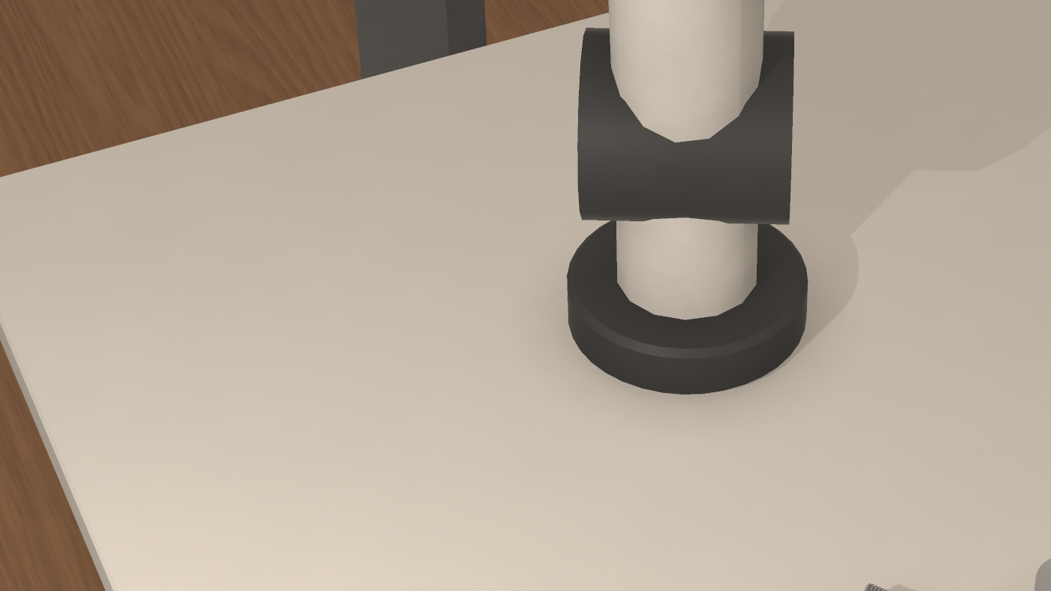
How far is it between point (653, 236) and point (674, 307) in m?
0.051

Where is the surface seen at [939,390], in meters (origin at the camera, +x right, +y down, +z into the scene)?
(0.235, 0.054, 1.629)

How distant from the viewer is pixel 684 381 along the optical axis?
1.621m

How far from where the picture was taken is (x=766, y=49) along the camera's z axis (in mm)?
1554

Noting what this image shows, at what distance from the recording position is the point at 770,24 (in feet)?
6.248

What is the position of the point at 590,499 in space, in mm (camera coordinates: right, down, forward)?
(36, 112, 1572)

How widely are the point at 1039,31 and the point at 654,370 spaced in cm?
43.4

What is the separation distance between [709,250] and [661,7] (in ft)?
0.618

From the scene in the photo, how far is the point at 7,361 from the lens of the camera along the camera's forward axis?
2.881 m

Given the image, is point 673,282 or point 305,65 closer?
point 673,282

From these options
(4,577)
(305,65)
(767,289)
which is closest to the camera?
(767,289)

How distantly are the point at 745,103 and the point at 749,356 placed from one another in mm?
162

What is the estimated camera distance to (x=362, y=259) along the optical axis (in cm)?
173.5

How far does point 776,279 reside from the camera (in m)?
1.653

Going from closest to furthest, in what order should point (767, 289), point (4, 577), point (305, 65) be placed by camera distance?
point (767, 289)
point (4, 577)
point (305, 65)

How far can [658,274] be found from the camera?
5.293 ft

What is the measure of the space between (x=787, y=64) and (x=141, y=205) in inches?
17.84

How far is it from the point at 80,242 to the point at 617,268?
0.343m

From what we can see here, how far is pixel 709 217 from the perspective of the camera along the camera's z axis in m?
1.578

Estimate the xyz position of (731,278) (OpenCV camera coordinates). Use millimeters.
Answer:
(117, -10, 1621)

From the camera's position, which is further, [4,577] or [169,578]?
[4,577]

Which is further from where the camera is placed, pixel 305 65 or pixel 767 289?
pixel 305 65

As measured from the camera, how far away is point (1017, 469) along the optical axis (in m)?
1.578
